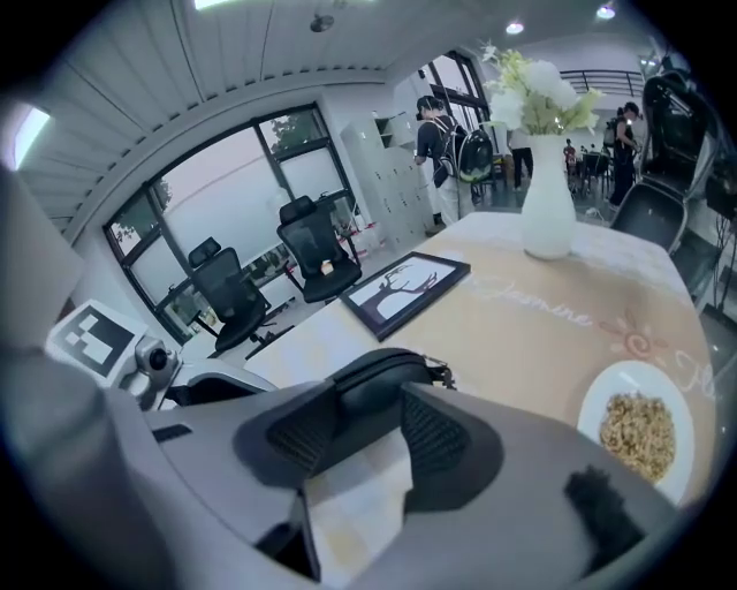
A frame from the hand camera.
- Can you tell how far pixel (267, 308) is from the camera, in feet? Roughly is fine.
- Close to 5 ft.
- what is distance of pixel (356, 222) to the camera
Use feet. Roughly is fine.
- It's about 8 ft away.
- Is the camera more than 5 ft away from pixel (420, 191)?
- yes
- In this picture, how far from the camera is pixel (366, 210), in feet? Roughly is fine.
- Pixel (366, 210) sits about 8 ft away.
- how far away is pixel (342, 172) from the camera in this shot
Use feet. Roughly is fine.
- Pixel (342, 172) sits about 8 ft away.
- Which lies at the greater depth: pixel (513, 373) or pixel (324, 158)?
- It's pixel (324, 158).
